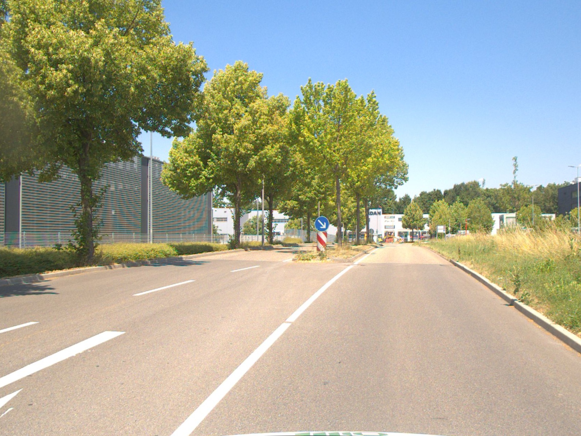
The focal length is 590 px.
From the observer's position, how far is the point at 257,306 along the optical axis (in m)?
9.96

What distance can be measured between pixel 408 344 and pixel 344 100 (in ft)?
76.3

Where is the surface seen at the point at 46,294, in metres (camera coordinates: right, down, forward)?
(-4.71, 1.41, 11.48)

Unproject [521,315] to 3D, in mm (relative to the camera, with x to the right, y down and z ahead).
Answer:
(3949, 1596, 9906)

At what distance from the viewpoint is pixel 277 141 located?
1326 inches

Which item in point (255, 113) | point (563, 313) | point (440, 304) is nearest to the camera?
point (563, 313)

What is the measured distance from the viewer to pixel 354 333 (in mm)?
7866

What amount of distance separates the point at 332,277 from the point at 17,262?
11.6m

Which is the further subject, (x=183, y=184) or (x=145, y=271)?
(x=183, y=184)

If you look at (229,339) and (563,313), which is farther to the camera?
(563,313)

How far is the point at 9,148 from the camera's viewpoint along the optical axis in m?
16.7

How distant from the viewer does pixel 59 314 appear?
8.93 m

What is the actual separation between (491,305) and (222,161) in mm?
23140

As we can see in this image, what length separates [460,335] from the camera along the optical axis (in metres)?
7.99

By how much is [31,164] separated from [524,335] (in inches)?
564

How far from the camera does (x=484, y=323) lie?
908 cm

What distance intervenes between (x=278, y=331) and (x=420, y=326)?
2230 millimetres

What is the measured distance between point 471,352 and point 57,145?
14109 mm

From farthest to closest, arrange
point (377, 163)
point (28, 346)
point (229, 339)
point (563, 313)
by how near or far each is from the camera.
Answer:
point (377, 163)
point (563, 313)
point (229, 339)
point (28, 346)

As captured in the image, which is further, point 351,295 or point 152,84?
point 152,84

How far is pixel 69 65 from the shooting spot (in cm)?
1486

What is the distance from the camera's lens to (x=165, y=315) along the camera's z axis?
8.85 m

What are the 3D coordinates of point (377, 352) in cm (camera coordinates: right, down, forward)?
(101, 150, 681)
